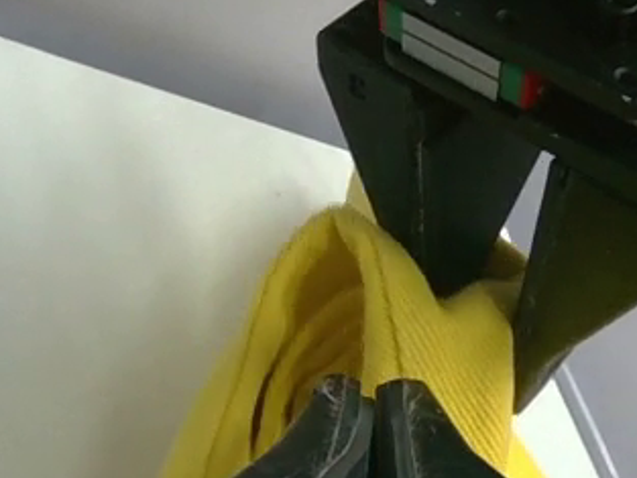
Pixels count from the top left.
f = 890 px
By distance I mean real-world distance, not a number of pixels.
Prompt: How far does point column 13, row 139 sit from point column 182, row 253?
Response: 6.6 cm

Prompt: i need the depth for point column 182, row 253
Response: 31.6 cm

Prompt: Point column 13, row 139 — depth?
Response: 29.2 cm

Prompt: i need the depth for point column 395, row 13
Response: 14.3 cm

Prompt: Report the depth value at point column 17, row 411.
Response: 23.5 cm

